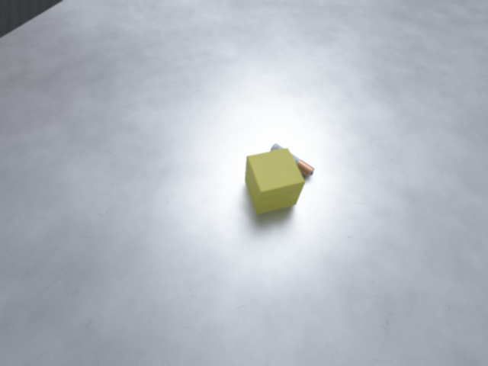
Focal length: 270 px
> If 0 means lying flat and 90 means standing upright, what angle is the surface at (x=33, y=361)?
0 degrees
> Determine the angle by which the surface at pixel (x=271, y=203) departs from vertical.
0 degrees
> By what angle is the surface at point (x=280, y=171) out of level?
0 degrees
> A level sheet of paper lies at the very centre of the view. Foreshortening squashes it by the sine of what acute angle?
56 degrees
